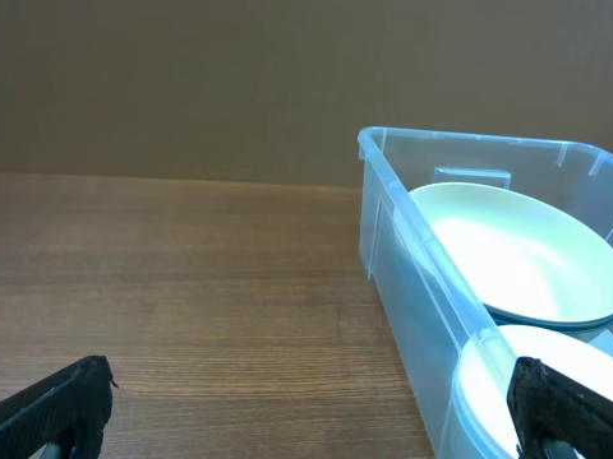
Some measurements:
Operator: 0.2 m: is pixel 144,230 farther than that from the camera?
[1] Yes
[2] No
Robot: [1] Yes
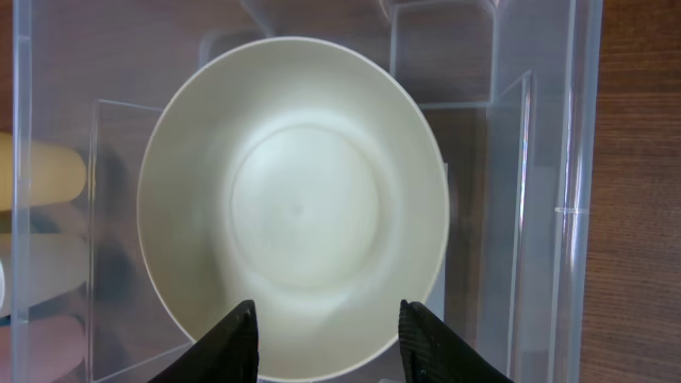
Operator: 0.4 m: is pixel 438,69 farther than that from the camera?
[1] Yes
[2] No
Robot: [2] No
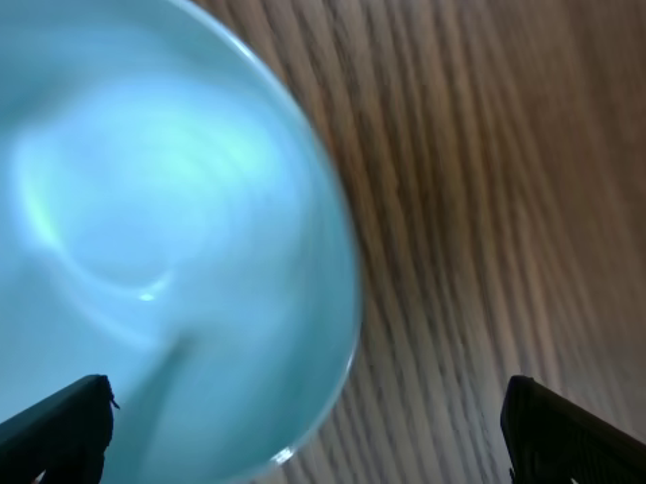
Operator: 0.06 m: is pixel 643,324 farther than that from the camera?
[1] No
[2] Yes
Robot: [2] Yes
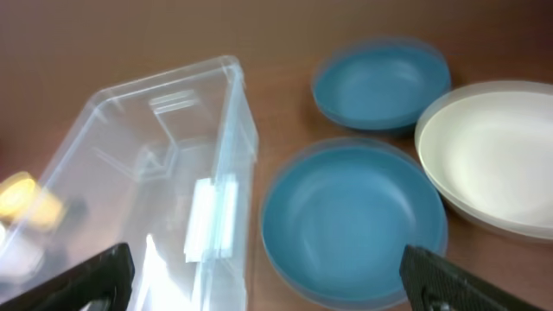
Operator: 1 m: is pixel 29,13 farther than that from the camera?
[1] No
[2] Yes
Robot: [1] No
